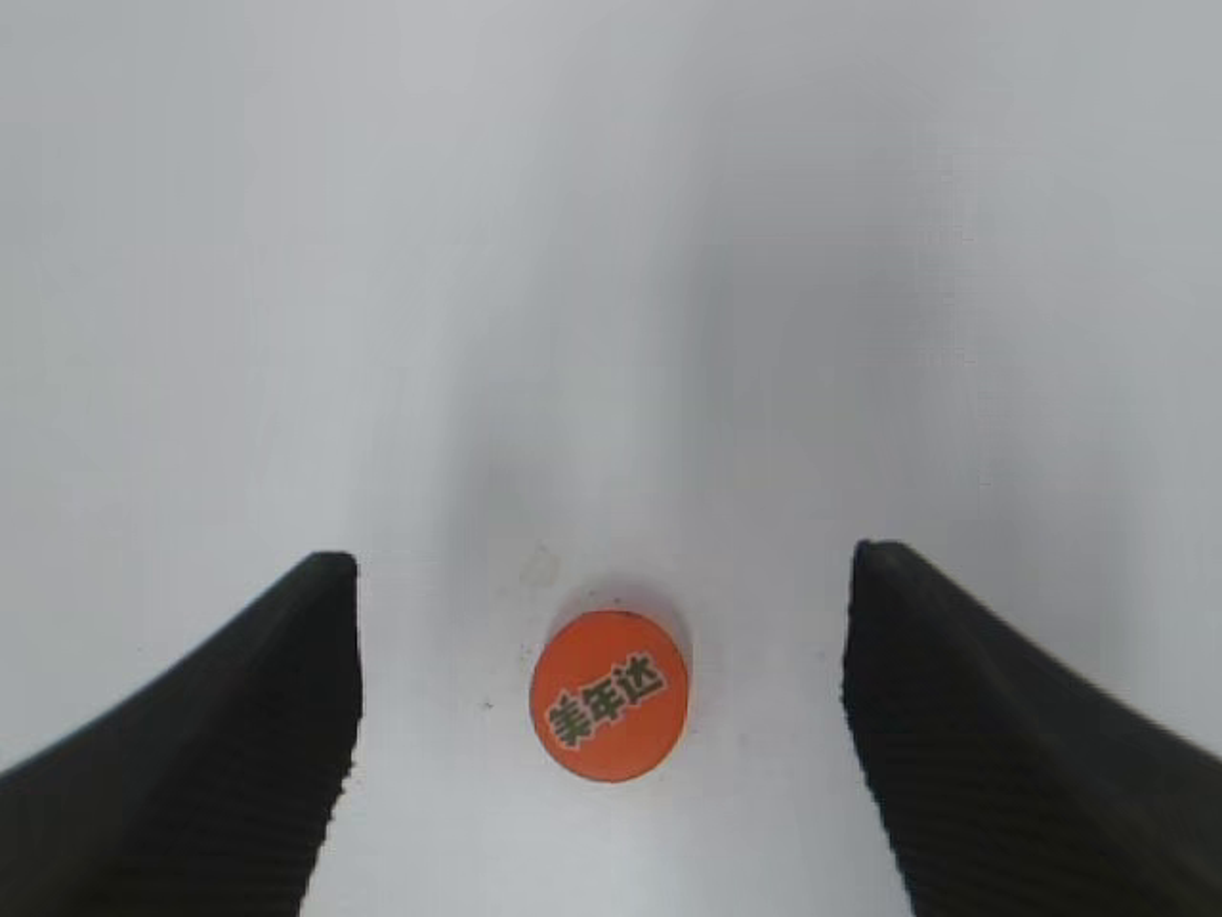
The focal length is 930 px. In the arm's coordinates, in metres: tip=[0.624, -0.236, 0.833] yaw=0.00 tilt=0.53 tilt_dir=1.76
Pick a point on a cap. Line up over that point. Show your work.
Cap: at (608, 694)
Spot straight below the gripper: (633, 585)
Error right in the picture ≈ -0.004 m
Error up in the picture ≈ -0.017 m
Picture right, in the arm's axes = (cos(yaw), sin(yaw)) = (cos(0.00), sin(0.00)) = (1.000, 0.000)
Picture up, in the arm's axes = (-sin(yaw), cos(yaw)) = (0.000, 1.000)
Move = error right * picture right + error up * picture up = -0.004 * (1.000, 0.000) + (-0.017) * (0.000, 1.000) = (-0.004, -0.017) m
Goal = tip + move = (0.624, -0.236) + (-0.004, -0.017) = (0.620, -0.253) m
Distance to move = sqrt((-0.004)^2 + (-0.017)^2) = 0.017 m
Lined up already (within 0.02 m)? 0.017 < 0.02, so yes
